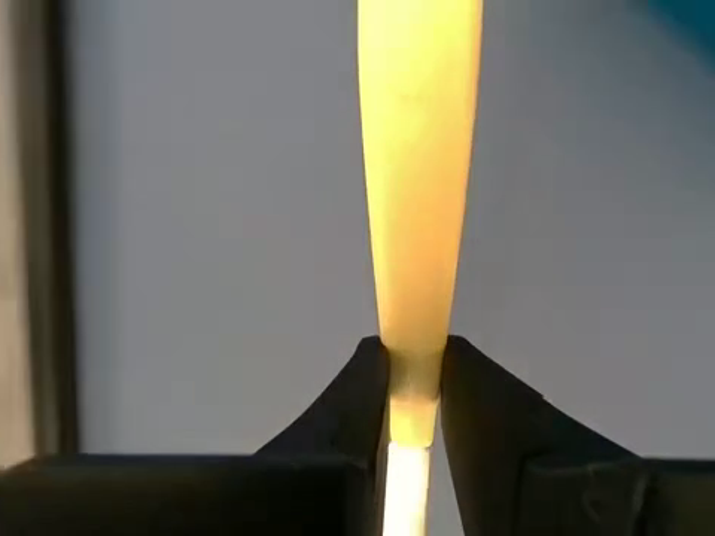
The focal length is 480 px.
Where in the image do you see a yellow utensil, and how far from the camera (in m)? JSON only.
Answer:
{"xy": [417, 164], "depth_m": 0.070}

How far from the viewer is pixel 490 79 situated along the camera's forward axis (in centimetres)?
19.1

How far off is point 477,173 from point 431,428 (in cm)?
12.6

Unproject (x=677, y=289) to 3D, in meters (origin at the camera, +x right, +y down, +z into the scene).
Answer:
(0.129, 0.009, 0.191)

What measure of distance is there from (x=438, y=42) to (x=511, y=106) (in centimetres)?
14.4

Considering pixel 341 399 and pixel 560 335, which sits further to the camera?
pixel 560 335

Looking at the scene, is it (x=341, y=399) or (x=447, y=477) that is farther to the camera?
(x=447, y=477)

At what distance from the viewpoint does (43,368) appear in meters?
0.277

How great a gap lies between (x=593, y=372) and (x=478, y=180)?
0.322 feet

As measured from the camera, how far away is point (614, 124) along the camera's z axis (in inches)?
7.24

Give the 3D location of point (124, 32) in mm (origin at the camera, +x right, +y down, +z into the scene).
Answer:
(-109, -111, 227)

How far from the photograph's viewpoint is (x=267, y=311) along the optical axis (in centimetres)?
24.3

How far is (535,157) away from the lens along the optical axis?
0.194 metres

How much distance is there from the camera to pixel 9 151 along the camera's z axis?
24.2 cm

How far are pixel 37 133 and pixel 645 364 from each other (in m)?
0.305

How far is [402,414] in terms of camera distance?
0.101 metres

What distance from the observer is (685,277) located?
0.189 m

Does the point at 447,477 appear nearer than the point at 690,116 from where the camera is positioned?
No
